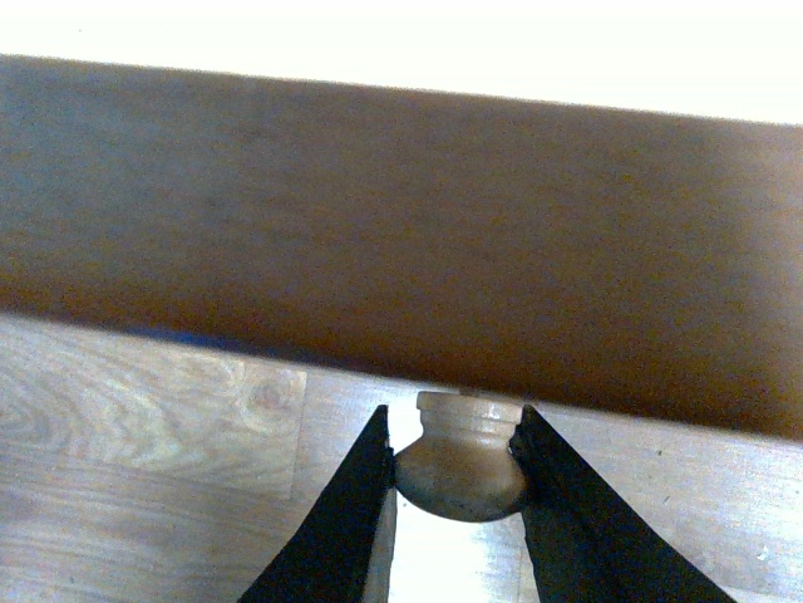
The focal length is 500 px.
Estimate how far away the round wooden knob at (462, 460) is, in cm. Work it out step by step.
Real size ≈ 2.0 cm
Opposite edges: (455, 519), (470, 396)
Apparent size = √((470 − 455)² + (519 − 396)²) = 124 px
Distance from the camera = focal length × real size ÷ apparent size = 500 × 2.0 ÷ 124 = 8.1 cm
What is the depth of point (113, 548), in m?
0.418
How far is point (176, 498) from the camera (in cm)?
41.7
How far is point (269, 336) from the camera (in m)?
0.092
